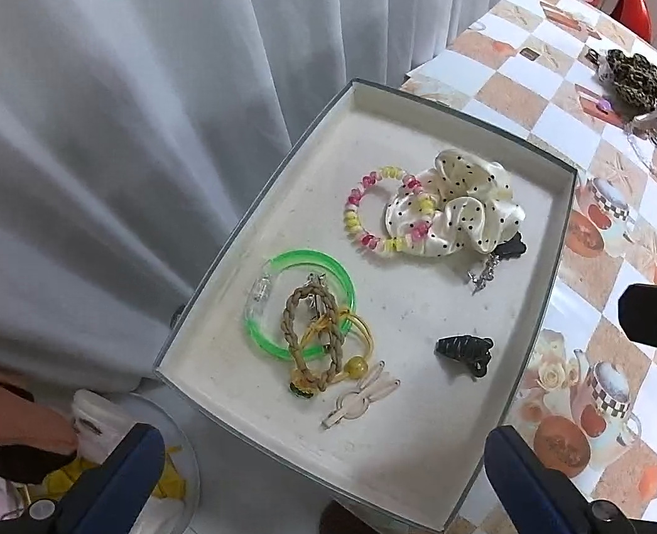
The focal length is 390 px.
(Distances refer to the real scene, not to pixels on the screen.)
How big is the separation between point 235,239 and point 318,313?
7.7 centimetres

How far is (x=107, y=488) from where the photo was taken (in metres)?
0.07

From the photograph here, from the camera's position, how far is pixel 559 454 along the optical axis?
0.22 m

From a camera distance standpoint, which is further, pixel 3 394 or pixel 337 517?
pixel 337 517

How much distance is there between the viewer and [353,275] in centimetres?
27.8

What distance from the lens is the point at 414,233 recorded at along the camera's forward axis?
257 mm

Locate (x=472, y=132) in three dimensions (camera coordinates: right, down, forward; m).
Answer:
(0.122, -0.118, 0.304)

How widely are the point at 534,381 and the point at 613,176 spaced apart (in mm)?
233

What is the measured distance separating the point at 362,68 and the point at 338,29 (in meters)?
0.14

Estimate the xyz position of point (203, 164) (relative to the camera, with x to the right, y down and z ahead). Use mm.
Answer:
(-201, -170, 595)

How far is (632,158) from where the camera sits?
31.3 cm

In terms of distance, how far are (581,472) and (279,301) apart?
26.0cm

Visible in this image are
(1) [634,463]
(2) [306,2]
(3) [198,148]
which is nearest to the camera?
(1) [634,463]

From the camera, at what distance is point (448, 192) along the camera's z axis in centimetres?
27.3

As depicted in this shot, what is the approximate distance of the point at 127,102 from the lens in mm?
348

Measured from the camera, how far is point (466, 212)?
251 mm

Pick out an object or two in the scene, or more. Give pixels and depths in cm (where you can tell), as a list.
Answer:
- cream polka-dot scrunchie (458, 208): 25.3 cm
- leopard-print scrunchie (633, 76)
- shallow grey-rimmed tray (564, 213): 26.3 cm
- green bangle (314, 259)

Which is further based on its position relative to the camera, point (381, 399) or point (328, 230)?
point (328, 230)
